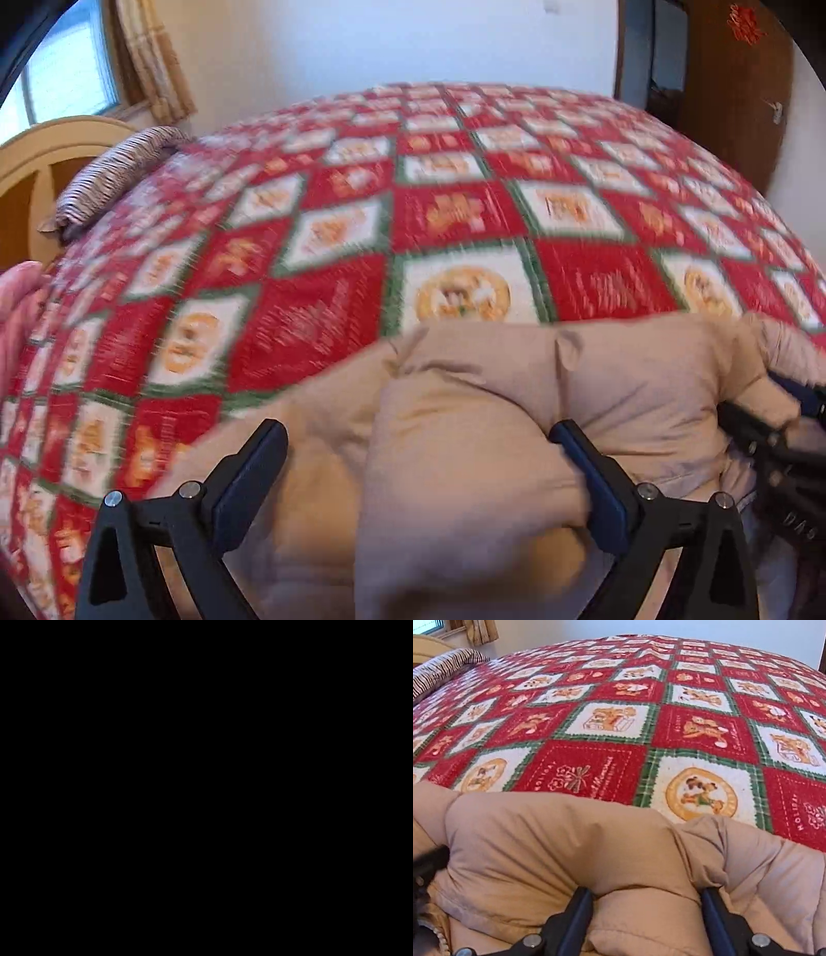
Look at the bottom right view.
Depth estimate for the tan jacket located at (540, 840), please. (in inches)
4.2 in
Okay, the point at (591, 772) versus the point at (709, 831): which one's closer to the camera?
the point at (709, 831)
What's the camera's distance to the beige jacket located at (636, 846), in inches?
4.1 in
